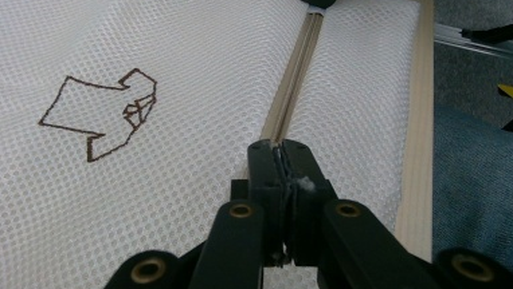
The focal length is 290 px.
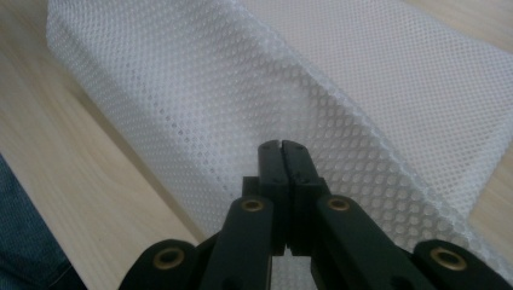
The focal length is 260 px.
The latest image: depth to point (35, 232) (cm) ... 23.6
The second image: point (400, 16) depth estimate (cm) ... 22.1
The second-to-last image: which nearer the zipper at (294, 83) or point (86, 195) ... point (86, 195)
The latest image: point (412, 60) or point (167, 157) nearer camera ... point (167, 157)
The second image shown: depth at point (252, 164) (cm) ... 12.1
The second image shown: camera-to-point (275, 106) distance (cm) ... 11.9
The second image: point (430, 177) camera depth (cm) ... 16.8
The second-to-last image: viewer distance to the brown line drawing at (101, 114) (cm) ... 16.2
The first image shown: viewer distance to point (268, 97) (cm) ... 17.4
